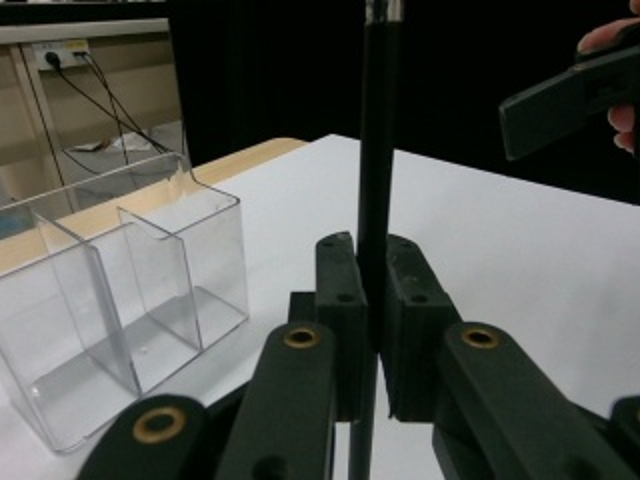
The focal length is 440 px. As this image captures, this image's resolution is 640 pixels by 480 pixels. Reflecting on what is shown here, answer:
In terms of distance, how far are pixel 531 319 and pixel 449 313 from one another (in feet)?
0.84

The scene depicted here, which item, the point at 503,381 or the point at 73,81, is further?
the point at 73,81

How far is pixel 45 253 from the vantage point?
0.714ft

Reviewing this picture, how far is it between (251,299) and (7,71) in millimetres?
1419

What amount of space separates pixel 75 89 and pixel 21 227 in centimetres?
147.9

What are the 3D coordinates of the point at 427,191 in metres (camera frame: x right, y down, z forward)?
(0.114, -0.052, 0.462)

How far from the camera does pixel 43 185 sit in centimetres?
156.8

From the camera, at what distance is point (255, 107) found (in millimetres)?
1369

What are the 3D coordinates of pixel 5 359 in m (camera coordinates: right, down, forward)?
(-0.122, 0.046, 0.170)

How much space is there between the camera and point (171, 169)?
265 mm

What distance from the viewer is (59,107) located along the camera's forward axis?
4.665 feet

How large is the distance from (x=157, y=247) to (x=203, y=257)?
31 millimetres

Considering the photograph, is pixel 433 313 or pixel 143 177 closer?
pixel 433 313

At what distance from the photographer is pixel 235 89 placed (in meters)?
1.35

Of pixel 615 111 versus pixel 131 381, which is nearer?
pixel 615 111

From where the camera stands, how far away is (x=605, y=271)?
33.9 centimetres

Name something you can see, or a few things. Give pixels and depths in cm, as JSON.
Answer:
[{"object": "pen", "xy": [379, 151], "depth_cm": 7.8}]

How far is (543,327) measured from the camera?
283 mm
